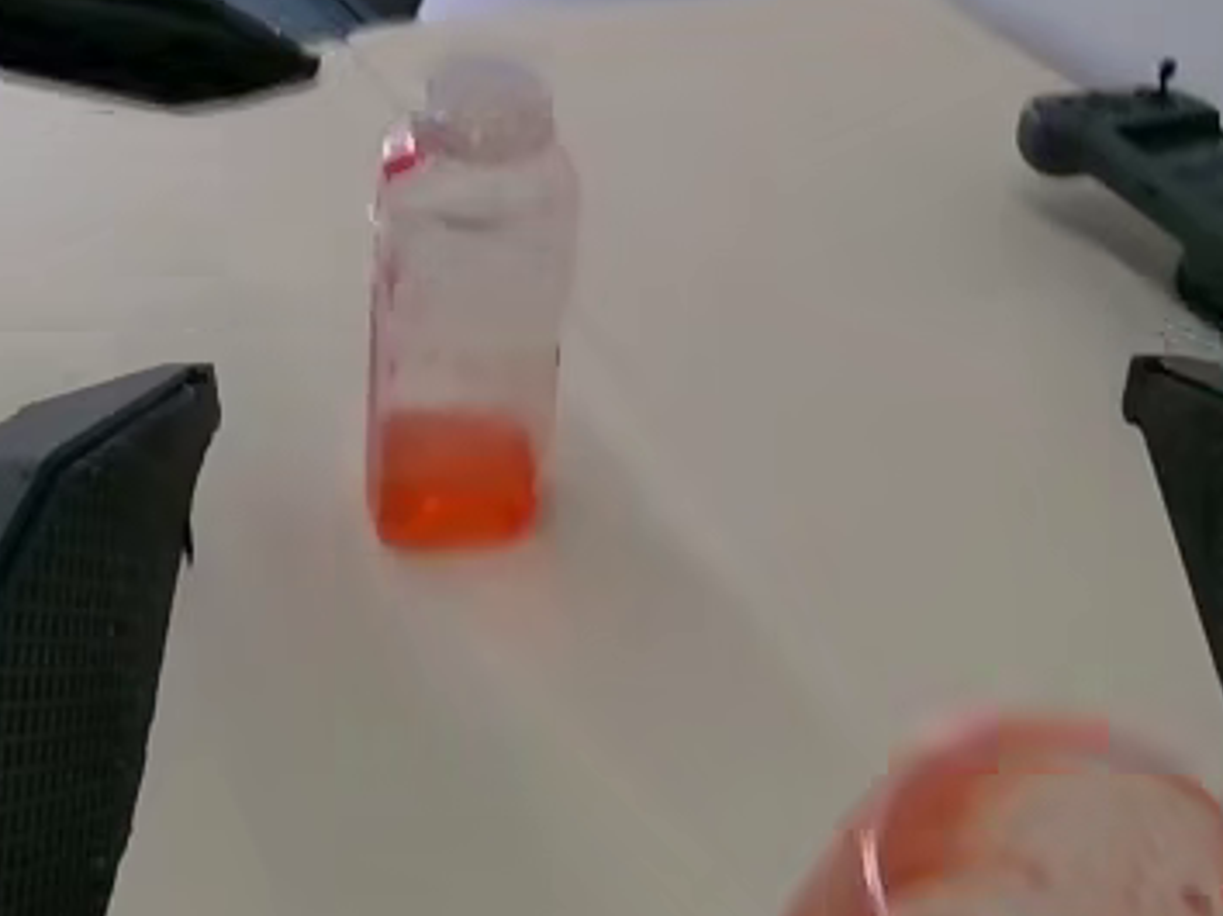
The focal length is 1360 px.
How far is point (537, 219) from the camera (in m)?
0.365
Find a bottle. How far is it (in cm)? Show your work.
Location: (475, 216)
Endpoints: (375, 303), (565, 309)
Span in the image = √((565 − 375)² + (309 − 303)²) = 190 px
True span ≈ 5.4 cm
Distance = focal length × true span / span in the image = 1360 × 5.4 / 190 = 38.7 cm
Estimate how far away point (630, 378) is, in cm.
51.8
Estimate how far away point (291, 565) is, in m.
0.423
